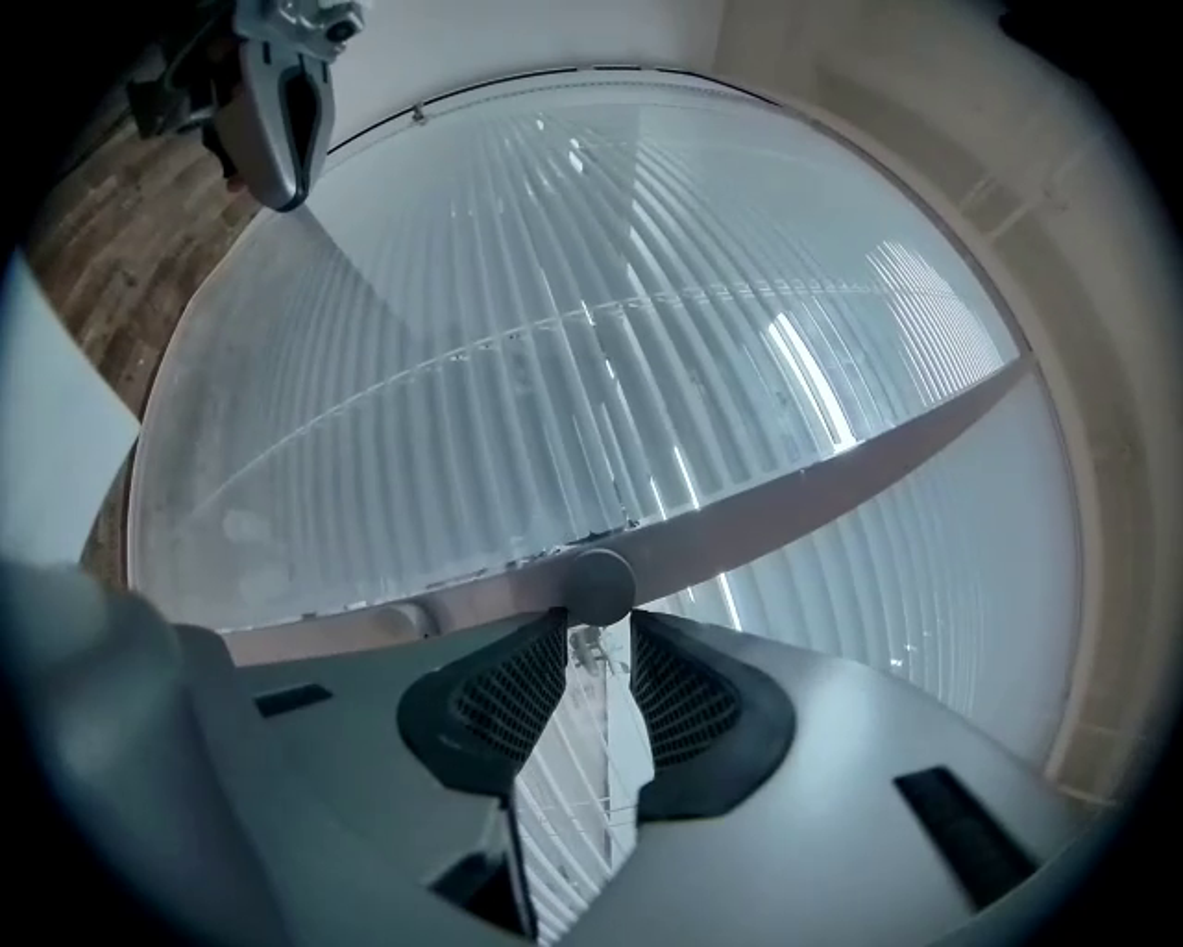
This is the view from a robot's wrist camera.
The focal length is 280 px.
- Measured side to side, is the knob larger than 70 mm? Return a boolean.
- false
- distance camera the knob
A rough figure will do.
- 104 mm
